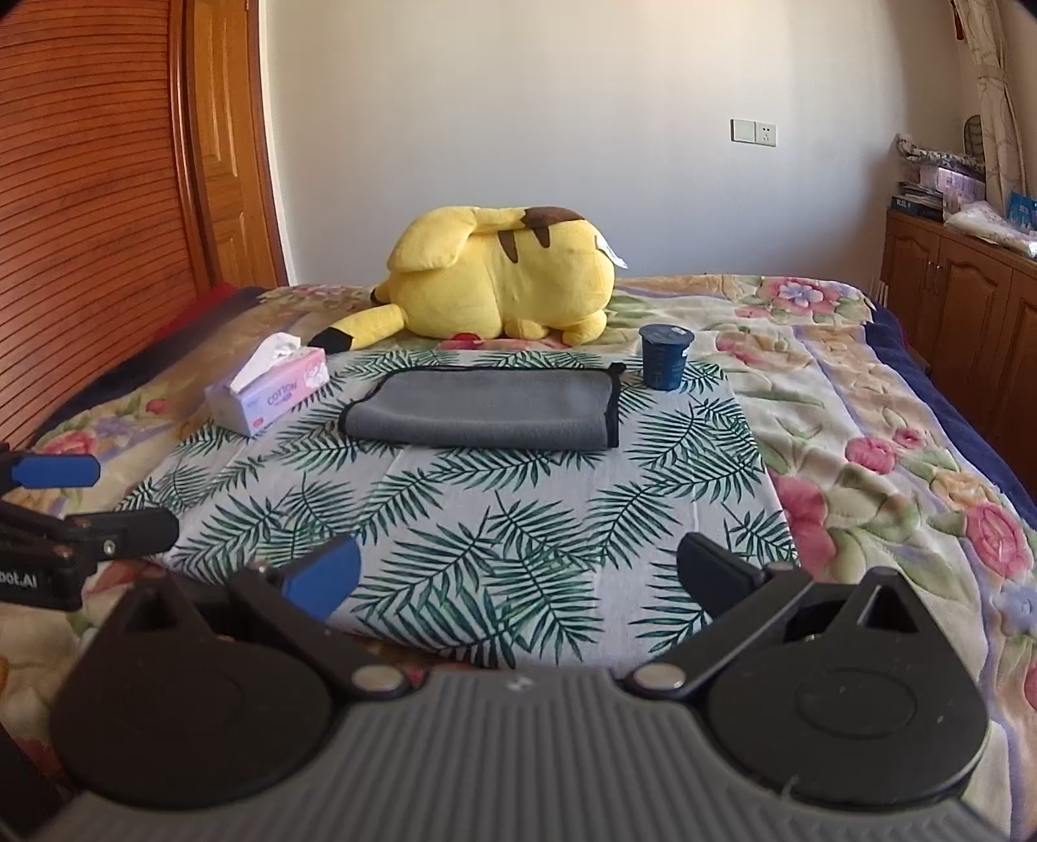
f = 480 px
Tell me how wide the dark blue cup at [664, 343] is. 5.3 centimeters
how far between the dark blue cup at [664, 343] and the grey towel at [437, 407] 27.0 centimeters
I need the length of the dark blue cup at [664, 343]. 8.1 centimeters
